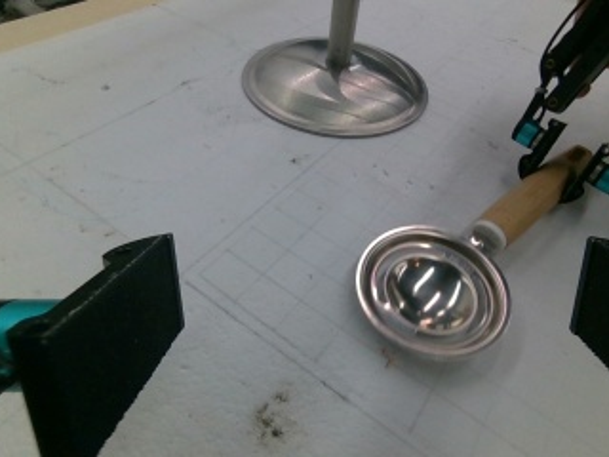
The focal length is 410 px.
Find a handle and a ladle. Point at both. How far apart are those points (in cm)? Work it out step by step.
Handle: at (530, 200), depth ≈ 23.2 cm
Ladle: at (429, 277), depth ≈ 20.7 cm
Difference across the image ≈ 7.4 cm
Depth difference = 23.2 - 20.7 = 2.5 cm
Distance = √(difference across the image² + depth difference²) = √(7.4² + 2.5²) = 7.8 cm
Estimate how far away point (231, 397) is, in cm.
16.4
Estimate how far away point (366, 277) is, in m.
0.206
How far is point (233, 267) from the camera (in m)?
0.206
